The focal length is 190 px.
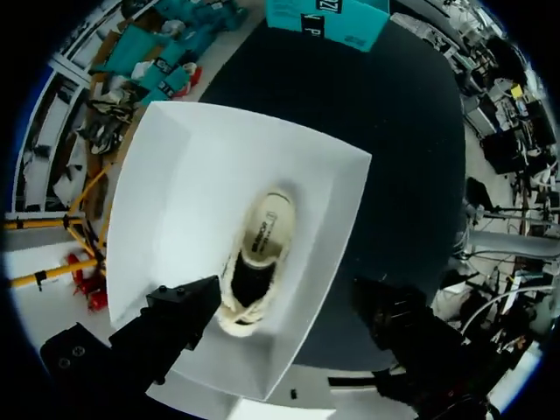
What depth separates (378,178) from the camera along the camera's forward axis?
318 mm

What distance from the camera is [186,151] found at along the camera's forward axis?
0.308m

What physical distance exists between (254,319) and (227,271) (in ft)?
0.275

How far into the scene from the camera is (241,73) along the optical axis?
30.9 centimetres

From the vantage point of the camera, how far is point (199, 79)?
1056 millimetres

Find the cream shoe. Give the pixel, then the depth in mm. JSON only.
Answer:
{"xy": [255, 263], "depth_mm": 238}

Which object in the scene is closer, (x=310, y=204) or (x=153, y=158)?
(x=153, y=158)

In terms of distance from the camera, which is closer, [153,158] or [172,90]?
[153,158]

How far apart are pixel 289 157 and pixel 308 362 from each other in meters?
0.431

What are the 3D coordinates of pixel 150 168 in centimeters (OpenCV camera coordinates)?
(-21.2, -7.3, 22.6)

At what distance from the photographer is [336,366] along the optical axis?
0.322m

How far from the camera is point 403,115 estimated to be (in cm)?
31.7

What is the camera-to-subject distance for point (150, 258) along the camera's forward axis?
29.8cm

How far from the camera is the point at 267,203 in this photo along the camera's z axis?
0.280m

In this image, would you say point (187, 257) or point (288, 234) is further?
point (187, 257)

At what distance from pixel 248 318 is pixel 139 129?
0.308 meters

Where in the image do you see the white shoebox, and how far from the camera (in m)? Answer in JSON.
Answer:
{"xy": [176, 175], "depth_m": 0.308}

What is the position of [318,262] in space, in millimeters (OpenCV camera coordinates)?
(46, 67, 250)

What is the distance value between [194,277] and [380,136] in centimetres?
46.2
